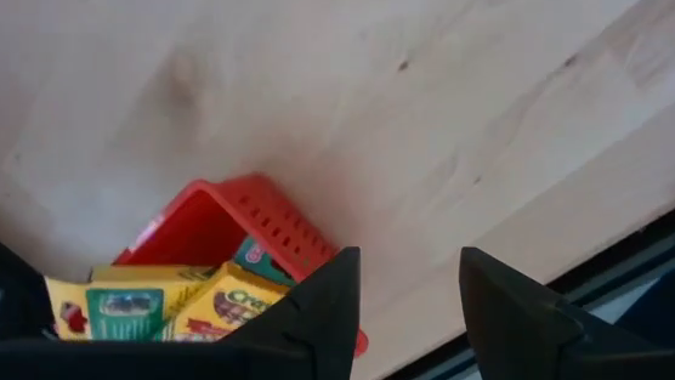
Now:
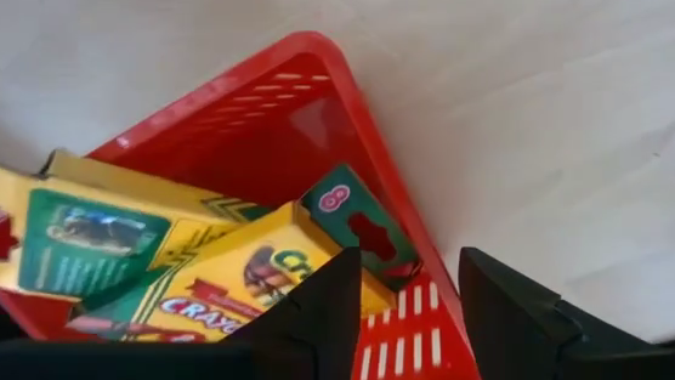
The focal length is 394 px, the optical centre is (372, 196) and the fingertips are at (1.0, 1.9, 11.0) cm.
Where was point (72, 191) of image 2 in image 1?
[106, 285]
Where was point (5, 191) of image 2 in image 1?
[73, 293]
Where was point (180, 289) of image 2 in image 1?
[182, 327]
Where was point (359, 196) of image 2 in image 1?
[268, 248]
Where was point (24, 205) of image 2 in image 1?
[84, 299]
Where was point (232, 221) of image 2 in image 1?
[198, 281]
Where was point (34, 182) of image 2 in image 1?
[86, 285]
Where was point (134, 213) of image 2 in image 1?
[140, 290]
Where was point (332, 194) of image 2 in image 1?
[253, 252]
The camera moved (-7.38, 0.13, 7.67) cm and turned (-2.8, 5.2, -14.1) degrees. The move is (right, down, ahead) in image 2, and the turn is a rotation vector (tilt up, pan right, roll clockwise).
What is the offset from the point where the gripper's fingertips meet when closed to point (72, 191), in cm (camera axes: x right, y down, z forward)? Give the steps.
In image 1: (106, 285)
Lens distortion: small, but the shift is too small to rely on once the turn is undone
Depth by eye: about 10.5 cm
Right of the camera = (x - centre x) * depth / focal length = (72 - 372) * 10.5 / 394 = -8.0 cm
Down from the camera = (y - centre y) * depth / focal length = (191 - 196) * 10.5 / 394 = -0.1 cm
Offset = (right, down, depth) - fingertips = (-8.0, -0.1, 10.5) - (1.0, 1.9, 11.0) = (-9.0, -2.0, -0.5) cm
Is that point where the fingertips would close? no
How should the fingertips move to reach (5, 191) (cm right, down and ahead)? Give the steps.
In image 1: (73, 293)
Lens distortion: small
With the camera's turn undone = (73, 293) rotated by (2.8, -5.2, 14.1) degrees = (1, 194)
Shift in x = 1 - 5 = -4 px, too small to triangulate
Depth by eye: about 10.3 cm
Right of the camera = (x - centre x) * depth / focal length = (5 - 372) * 10.3 / 394 = -9.6 cm
Down from the camera = (y - centre y) * depth / focal length = (191 - 196) * 10.3 / 394 = -0.1 cm
Offset = (right, down, depth) - fingertips = (-9.6, -0.1, 10.3) - (1.0, 1.9, 11.0) = (-10.6, -2.0, -0.7) cm
Is that point where the fingertips would close? no
